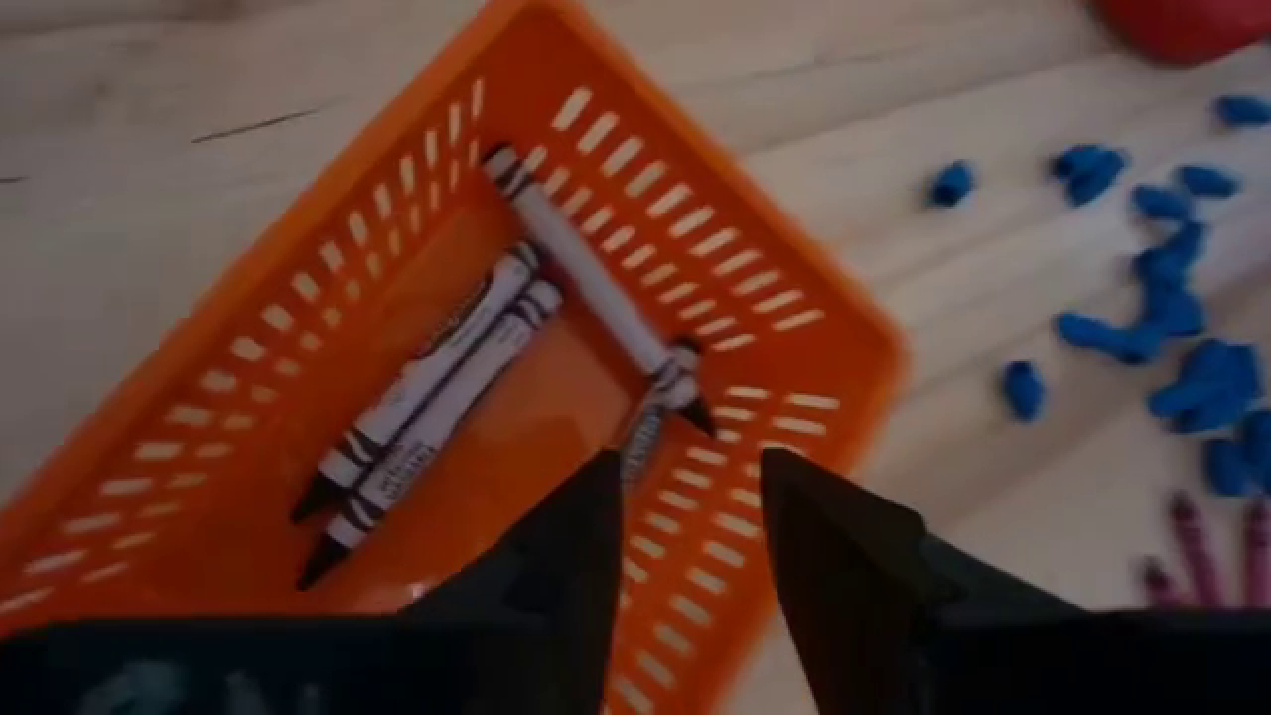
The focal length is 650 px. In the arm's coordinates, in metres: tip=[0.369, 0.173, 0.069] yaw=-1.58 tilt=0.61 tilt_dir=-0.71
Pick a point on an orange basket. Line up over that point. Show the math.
Orange basket: pixel (147, 533)
Where the gripper would land: (571, 459)
Gap right in the picture ~ -0.091 m
Gap up in the picture ~ -0.014 m
Picture right, in the arm's axes = (cos(yaw), sin(yaw)) = (cos(-1.58), sin(-1.58)) = (-0.009, -1.000)
Picture up, in the arm's axes = (-sin(yaw), cos(yaw)) = (1.000, -0.009)
Move = gap right * picture right + gap up * picture up = -0.091 * (-0.009, -1.000) + (-0.014) * (1.000, -0.009) = (-0.013, 0.091) m
Target = tip + move = (0.369, 0.173) + (-0.013, 0.091) = (0.356, 0.264) m
Distance to move = sqrt((-0.013)**2 + 0.091**2) = 0.092 m
Lined up before moving (within 0.02 m)? 0.092 >= 0.02, so no
